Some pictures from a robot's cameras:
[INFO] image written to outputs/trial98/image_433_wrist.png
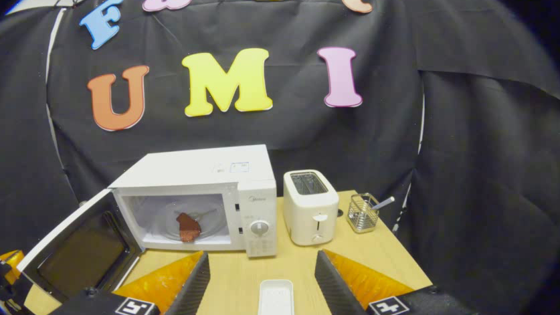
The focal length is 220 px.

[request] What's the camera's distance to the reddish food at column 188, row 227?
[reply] Estimated at 570 mm.
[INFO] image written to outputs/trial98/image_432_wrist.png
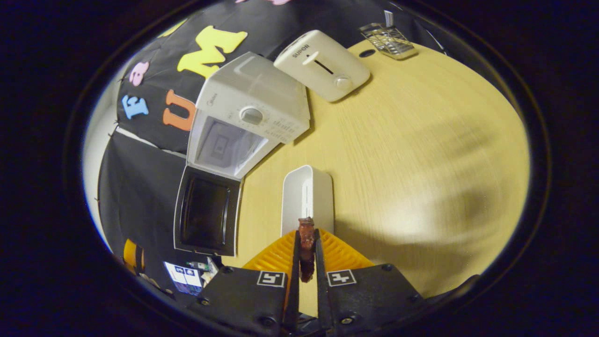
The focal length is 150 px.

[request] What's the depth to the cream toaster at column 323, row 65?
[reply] Depth: 202 mm.
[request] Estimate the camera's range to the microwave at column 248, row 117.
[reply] Approximately 260 mm.
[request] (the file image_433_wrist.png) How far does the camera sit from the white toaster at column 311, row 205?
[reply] It's 536 mm away.
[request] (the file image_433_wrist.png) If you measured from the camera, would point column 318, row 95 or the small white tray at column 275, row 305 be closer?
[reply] The small white tray at column 275, row 305 sits closer.
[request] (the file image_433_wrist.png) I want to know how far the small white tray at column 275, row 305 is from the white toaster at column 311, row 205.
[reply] About 294 mm apart.
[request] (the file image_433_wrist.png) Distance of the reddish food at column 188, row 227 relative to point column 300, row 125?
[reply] 635 mm
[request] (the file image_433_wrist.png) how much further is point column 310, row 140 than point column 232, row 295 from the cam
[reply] Just about 550 mm.
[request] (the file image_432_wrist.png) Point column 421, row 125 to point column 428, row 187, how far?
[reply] About 100 mm, straight-line.
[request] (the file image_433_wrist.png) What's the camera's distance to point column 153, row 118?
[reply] About 798 mm.
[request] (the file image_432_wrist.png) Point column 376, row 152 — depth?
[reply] The depth is 201 mm.
